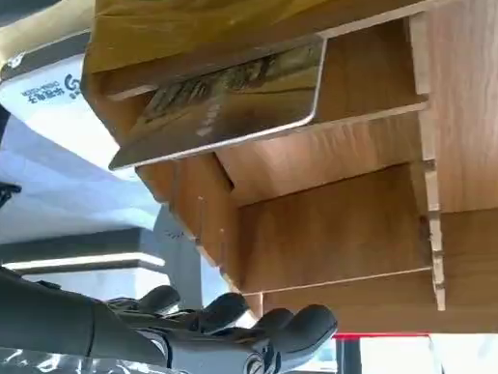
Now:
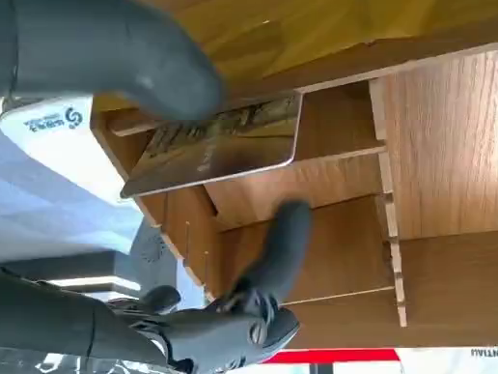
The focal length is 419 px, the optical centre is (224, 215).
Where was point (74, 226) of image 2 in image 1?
[99, 204]
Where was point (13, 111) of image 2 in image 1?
[11, 80]
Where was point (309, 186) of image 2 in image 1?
[335, 153]
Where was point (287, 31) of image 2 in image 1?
out of view
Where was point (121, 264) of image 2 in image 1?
[146, 240]
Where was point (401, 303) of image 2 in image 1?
[439, 286]
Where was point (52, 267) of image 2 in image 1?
[78, 244]
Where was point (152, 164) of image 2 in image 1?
[147, 130]
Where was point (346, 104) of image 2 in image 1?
[380, 52]
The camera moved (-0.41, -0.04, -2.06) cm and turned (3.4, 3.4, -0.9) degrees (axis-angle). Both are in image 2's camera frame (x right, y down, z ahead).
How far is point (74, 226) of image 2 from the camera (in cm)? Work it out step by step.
Match in image 1: (99, 204)
Lens distortion: small
Corrected for the turn = (99, 204) rotated by (-3.4, -3.4, 0.9) degrees = (71, 227)
Shift in x = 71 − 74 = -3 px, too small to triangulate
Depth by eye ≈ 273.5 cm
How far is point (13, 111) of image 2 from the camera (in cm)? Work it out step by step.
Match in image 1: (11, 80)
Lens distortion: small
Corrected for the turn = (11, 80) rotated by (-3.4, -3.4, 0.9) degrees = (-15, 100)
Shift in x = -15 − 13 = -28 px
Pixels from centre = -15 − 224 = -239 px
Depth = (focal length × move right − pixels from centre × move ahead) ÷ shift = (419 × (-0.41) − (-239) × (-2.06)) ÷ (-28) = (-171.79 − 492.34) ÷ (-28) = -664.13 ÷ (-28) = 23.7 cm
